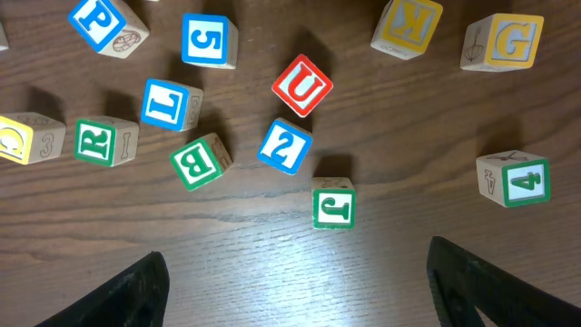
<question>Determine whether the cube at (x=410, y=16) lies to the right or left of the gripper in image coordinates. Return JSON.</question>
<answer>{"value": "right"}</answer>
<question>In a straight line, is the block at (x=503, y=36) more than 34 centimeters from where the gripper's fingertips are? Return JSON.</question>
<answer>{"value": false}</answer>
